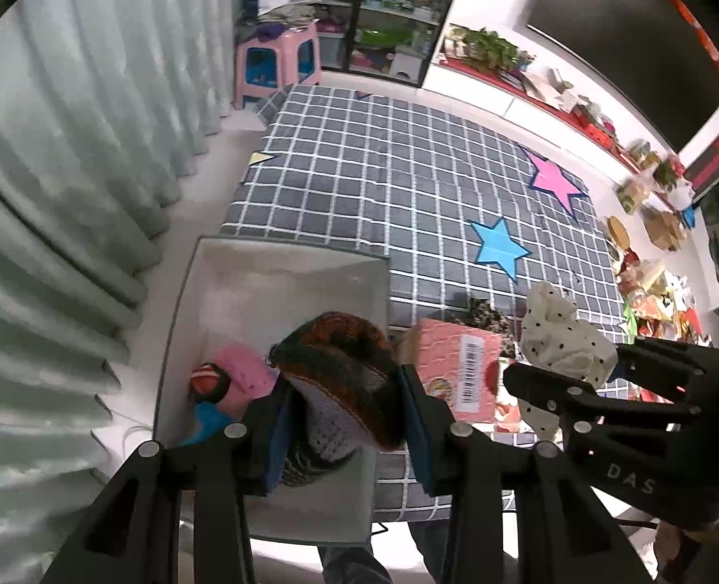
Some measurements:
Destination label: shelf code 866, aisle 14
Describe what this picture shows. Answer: Black grippers hold a knitted item above a pale bin and a polka-dot cloth beside a table with a grid-patterned cover, in a room with a curtain and cluttered shelves.
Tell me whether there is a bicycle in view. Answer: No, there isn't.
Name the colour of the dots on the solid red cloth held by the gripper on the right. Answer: The cloth held on the right isn't solid red; it is off-white with dark dots.
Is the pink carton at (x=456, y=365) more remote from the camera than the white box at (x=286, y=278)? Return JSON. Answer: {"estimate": false}
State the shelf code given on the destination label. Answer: The shelf code is 866.
